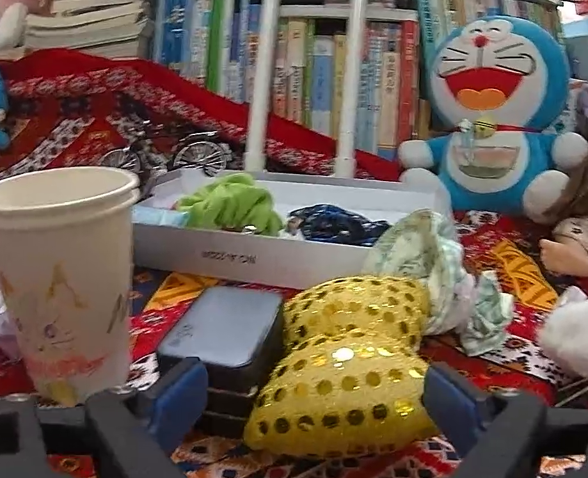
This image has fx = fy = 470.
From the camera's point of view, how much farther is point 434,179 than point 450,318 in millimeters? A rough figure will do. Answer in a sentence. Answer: From the camera, point 434,179 is more distant than point 450,318 by 280 mm.
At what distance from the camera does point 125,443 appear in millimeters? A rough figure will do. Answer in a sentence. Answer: From the look of it, point 125,443 is 72 mm from the camera.
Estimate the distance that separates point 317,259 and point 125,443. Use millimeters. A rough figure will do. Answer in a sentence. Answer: The segment joining point 317,259 and point 125,443 has a length of 239 mm.
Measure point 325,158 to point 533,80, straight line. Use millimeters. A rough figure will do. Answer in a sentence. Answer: A string stretched from point 325,158 to point 533,80 would measure 272 mm.
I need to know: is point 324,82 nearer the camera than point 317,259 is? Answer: no
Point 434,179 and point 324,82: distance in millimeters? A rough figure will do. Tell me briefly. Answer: Point 434,179 and point 324,82 sit about 220 mm from each other.
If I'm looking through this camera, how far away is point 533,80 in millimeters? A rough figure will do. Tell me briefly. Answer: The distance between the lens and point 533,80 is 434 mm.
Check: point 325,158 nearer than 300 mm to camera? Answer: no
